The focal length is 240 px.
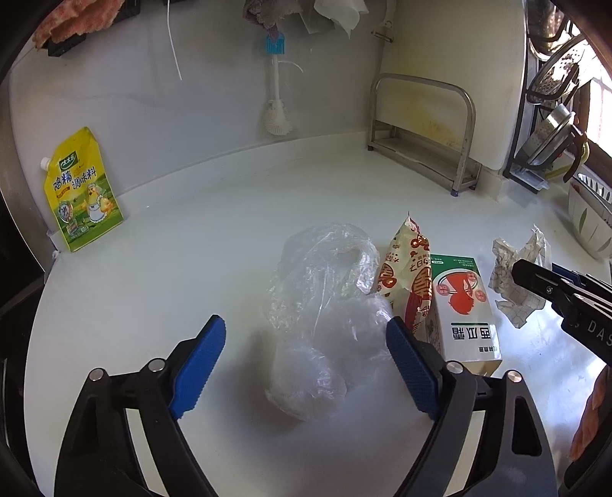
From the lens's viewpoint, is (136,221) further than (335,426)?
Yes

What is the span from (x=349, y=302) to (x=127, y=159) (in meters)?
0.37

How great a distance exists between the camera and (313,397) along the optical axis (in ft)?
0.33

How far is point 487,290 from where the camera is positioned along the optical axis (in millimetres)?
176

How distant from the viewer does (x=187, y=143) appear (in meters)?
0.30

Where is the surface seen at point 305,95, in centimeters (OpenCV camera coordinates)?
(-0.2, -27.2, 32.9)

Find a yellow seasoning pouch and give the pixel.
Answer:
(80, 191)

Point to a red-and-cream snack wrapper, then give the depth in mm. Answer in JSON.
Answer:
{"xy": [409, 275], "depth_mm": 169}

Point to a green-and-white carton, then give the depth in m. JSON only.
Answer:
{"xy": [467, 306], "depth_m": 0.137}

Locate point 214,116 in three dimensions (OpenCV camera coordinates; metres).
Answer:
(-0.140, -0.215, 0.293)

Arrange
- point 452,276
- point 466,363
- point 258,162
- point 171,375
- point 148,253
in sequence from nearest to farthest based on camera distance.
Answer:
point 171,375 → point 466,363 → point 452,276 → point 148,253 → point 258,162

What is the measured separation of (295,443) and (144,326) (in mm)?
154

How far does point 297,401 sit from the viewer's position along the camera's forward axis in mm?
102

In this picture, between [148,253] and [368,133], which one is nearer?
[148,253]

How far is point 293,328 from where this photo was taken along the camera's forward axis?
0.13 meters

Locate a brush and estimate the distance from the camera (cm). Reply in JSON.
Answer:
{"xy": [275, 114], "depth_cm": 32.6}

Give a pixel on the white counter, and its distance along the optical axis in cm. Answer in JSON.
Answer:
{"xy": [191, 237], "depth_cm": 24.9}

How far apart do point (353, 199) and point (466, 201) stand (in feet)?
0.61

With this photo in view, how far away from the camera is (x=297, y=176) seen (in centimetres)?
34.7

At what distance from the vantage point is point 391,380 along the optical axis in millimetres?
131

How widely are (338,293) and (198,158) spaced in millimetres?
323

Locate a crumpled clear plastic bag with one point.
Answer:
(325, 306)

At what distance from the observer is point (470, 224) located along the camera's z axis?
252mm
